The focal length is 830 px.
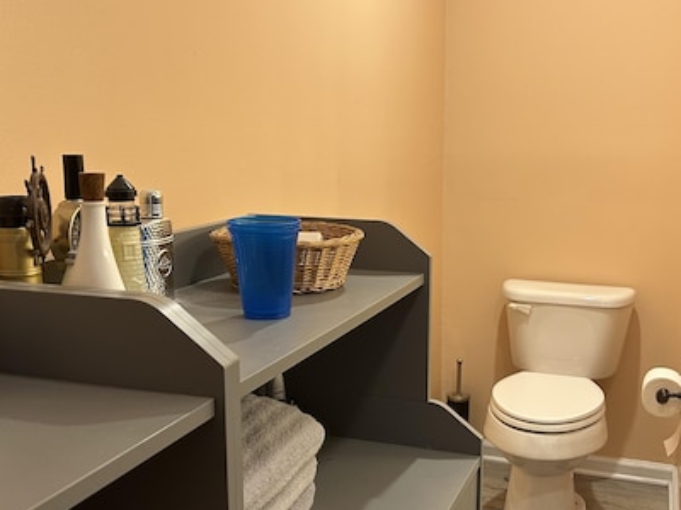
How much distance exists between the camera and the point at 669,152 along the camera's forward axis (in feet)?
9.10

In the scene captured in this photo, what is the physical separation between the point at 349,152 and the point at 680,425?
1.48m

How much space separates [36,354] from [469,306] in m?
2.42

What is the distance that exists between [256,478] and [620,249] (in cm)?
215

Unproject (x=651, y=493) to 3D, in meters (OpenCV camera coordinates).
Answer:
(1.12, 0.86, 2.88)

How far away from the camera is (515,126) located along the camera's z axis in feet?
9.71

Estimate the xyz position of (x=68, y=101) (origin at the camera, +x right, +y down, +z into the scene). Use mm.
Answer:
(-381, -216, 1205)

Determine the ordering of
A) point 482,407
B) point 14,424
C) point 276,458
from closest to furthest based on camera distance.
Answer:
point 14,424
point 276,458
point 482,407

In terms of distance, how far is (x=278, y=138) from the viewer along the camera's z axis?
1.79m

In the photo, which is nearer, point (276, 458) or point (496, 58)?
point (276, 458)

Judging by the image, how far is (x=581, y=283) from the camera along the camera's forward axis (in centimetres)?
295

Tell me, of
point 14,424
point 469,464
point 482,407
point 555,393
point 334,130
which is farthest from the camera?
point 482,407

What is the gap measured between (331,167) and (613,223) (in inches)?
51.0

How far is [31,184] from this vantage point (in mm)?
980

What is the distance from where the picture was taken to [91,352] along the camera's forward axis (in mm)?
831

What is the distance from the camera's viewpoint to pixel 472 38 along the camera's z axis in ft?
9.77

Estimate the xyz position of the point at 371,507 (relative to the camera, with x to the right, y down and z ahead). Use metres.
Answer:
(0.05, 0.39, 1.26)

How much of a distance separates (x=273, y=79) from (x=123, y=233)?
2.62ft

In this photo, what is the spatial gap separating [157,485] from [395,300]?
561 mm

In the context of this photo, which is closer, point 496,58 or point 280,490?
point 280,490

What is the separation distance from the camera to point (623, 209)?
2.86m

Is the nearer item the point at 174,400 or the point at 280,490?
the point at 174,400

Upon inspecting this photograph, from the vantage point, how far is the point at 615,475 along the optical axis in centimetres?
300
